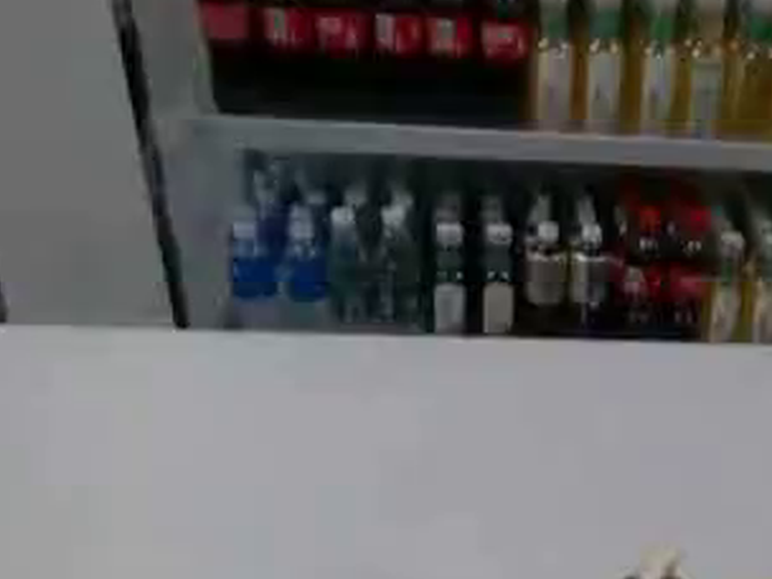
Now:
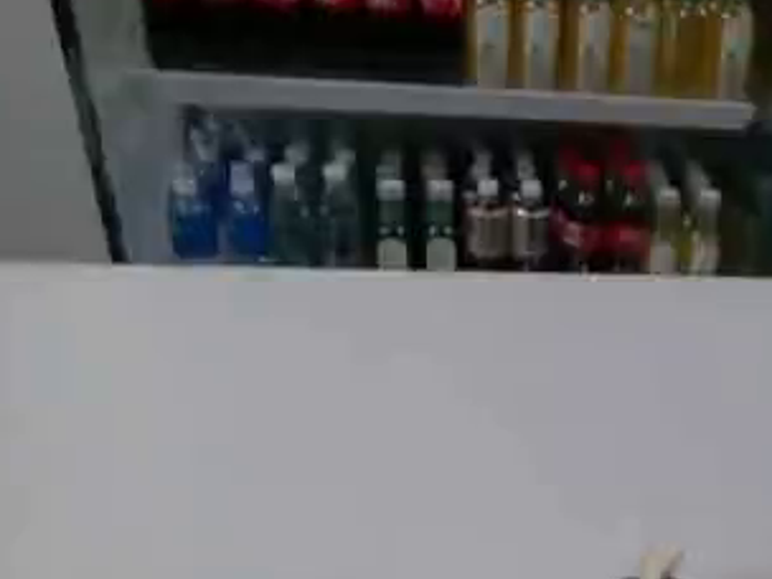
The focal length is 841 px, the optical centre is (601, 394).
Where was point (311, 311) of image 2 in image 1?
[368, 383]
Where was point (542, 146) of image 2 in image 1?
[601, 189]
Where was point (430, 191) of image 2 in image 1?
[488, 236]
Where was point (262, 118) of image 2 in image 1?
[324, 161]
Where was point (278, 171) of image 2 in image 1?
[337, 215]
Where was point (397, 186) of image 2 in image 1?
[455, 231]
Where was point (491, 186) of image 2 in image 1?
[550, 230]
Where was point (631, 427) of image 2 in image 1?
[722, 527]
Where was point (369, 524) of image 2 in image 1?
out of view
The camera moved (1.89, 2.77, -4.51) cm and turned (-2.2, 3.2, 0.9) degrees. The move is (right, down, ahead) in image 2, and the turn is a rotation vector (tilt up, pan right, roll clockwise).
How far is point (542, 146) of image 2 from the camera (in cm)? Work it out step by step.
Match in image 1: (601, 189)
Lens distortion: small
Corrected for the turn = (601, 189) rotated by (2.2, -3.2, -0.9) degrees = (550, 154)
Shift in x = 550 - 542 = 8 px, too small to triangulate
Depth ~ 142.1 cm
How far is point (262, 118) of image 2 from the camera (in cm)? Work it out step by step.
Match in image 1: (324, 161)
Lens distortion: small
Corrected for the turn = (324, 161) rotated by (2.2, -3.2, -0.9) degrees = (263, 126)
Shift in y = 126 - 118 = 8 px, too small to triangulate
Depth ~ 137.2 cm
